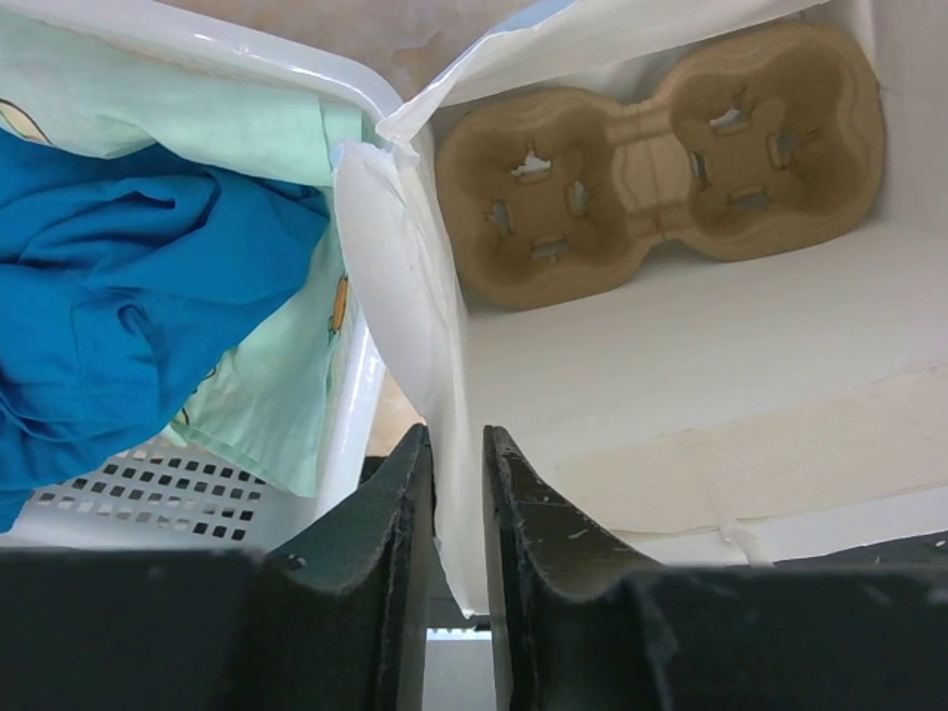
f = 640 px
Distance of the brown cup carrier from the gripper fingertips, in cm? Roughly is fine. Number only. 20
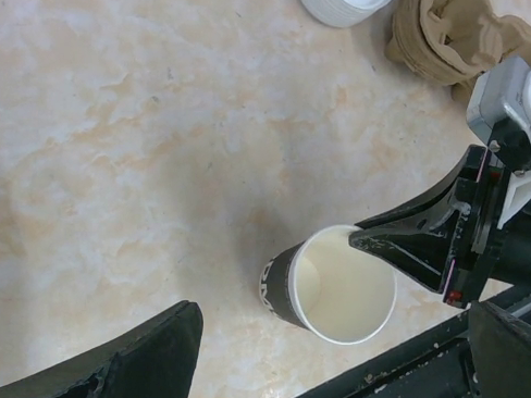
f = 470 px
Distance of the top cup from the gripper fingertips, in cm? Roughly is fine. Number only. 39
